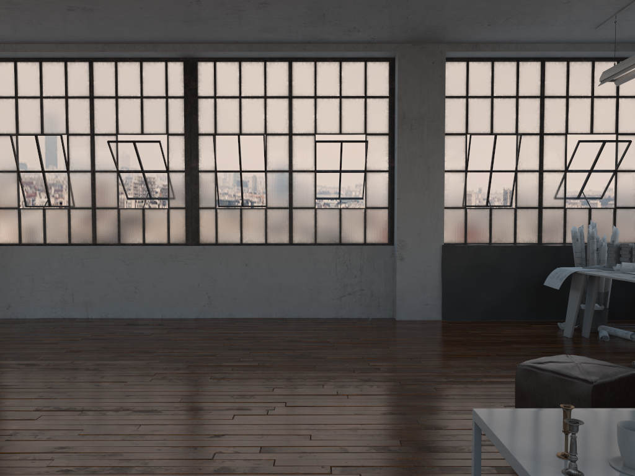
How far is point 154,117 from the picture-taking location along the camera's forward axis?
672 cm

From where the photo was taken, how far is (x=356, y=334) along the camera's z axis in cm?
571

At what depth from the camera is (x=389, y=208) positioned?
6753 mm

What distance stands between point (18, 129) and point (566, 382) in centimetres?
669

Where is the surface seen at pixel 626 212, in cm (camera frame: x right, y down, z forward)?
(381, -51, 678)

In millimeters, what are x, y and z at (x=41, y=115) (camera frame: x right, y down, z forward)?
(-3372, -1682, 6709)

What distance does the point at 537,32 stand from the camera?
607 centimetres

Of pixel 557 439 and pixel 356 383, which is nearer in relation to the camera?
pixel 557 439

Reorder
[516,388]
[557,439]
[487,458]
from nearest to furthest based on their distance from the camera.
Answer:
[557,439], [487,458], [516,388]

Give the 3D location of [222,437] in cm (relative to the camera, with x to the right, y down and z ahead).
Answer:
(-50, 98, 291)

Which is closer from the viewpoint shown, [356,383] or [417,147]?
[356,383]

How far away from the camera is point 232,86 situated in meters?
6.71

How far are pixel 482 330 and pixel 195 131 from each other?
4091 mm

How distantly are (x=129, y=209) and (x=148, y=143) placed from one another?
89cm

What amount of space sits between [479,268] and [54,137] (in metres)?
5.31

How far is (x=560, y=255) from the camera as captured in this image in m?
6.53

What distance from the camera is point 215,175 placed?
22.1 ft

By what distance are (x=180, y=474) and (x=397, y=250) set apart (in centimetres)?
448

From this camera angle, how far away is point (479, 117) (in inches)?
265

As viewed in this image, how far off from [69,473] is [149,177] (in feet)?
15.9

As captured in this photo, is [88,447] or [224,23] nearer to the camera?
[88,447]

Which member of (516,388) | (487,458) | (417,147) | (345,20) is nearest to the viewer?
(487,458)

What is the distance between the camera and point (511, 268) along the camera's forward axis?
6.54 m
